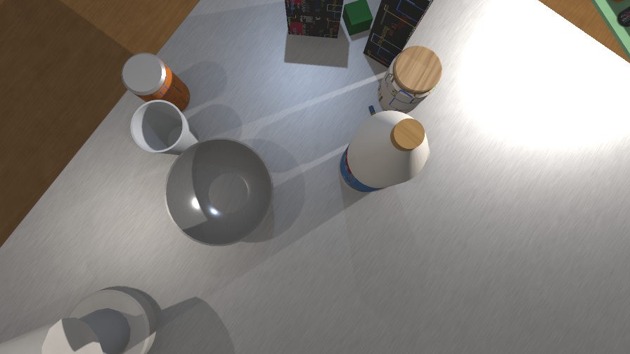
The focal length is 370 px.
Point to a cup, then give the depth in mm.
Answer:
(162,128), 634 mm

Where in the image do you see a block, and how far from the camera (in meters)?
[357, 17], 0.648 meters

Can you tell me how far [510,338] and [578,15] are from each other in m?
1.364

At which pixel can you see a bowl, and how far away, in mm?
[219, 192], 653 mm

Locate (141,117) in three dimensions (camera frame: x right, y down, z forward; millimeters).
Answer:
(-267, -92, 569)

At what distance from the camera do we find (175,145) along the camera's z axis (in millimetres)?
552

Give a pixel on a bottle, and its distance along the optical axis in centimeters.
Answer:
(384, 152), 39.0 centimeters

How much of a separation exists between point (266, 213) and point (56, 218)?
0.380 m

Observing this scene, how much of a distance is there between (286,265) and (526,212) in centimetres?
44.0

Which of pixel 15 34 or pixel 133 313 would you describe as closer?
pixel 133 313

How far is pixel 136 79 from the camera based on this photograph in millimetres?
548

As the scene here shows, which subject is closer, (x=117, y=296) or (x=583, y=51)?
(x=117, y=296)

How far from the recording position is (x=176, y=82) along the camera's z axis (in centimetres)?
59.7

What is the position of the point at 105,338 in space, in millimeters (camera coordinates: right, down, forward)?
(-302, 234, 533)

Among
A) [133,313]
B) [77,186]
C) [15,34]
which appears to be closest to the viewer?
[133,313]

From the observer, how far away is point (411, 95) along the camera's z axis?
567mm

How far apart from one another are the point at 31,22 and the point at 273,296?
1462 millimetres

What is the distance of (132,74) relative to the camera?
0.549 metres

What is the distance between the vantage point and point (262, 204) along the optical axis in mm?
629

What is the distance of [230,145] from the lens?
24.25 inches

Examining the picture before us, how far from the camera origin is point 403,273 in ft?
2.132
